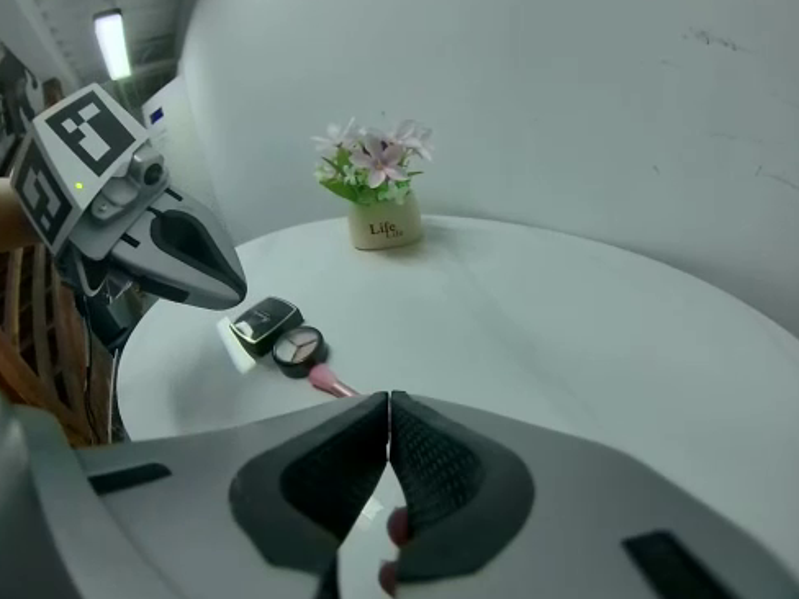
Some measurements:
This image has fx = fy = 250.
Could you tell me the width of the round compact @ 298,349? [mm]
47 mm
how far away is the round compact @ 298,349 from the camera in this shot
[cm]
20.8 cm
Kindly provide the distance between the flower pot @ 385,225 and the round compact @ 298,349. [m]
0.229 m
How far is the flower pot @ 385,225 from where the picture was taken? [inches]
14.7 in
